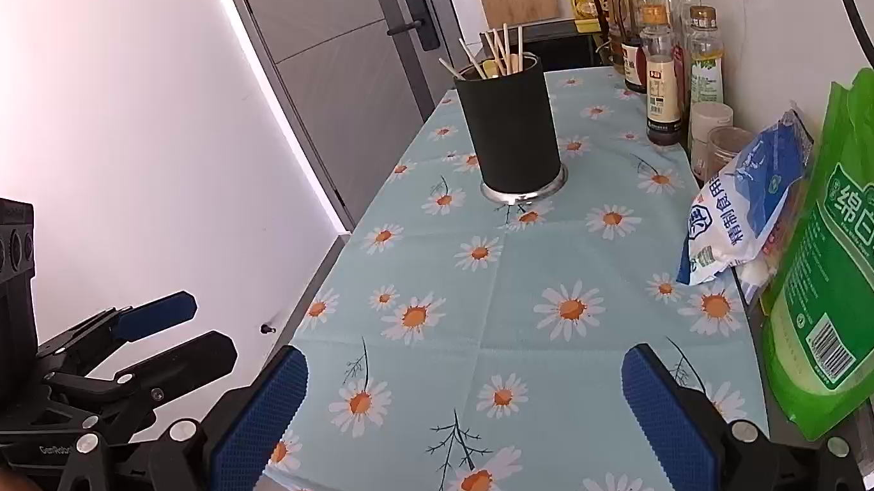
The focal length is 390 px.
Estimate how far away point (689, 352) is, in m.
0.272
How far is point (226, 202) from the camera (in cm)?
143.9
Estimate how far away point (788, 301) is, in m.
0.213
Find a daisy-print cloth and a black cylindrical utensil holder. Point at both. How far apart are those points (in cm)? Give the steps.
Daisy-print cloth: pixel (467, 332), depth ≈ 36.1 cm
Black cylindrical utensil holder: pixel (506, 110), depth ≈ 42.2 cm
Difference across the image ≈ 23.6 cm
Depth difference = 42.2 - 36.1 = 6.1 cm
Total distance = √(difference across the image² + depth difference²) = √(23.6² + 6.1²) = 24.4 cm
